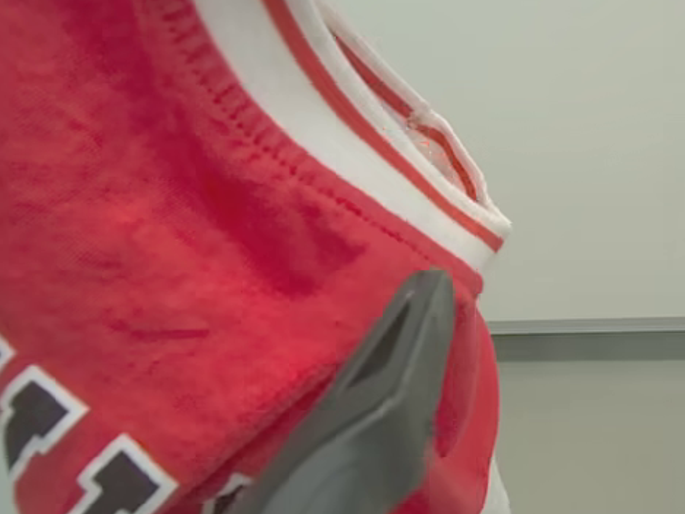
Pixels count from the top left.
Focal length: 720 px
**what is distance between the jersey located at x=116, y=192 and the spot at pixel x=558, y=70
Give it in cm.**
approximately 66.9 centimeters

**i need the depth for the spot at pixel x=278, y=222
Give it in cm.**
approximately 13.1 centimeters

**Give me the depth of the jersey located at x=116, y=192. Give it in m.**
approximately 0.130 meters

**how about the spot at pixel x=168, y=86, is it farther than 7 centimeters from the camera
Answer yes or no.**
yes

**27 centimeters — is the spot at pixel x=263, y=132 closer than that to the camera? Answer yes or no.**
yes

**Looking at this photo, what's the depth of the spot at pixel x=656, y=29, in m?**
approximately 0.654 meters

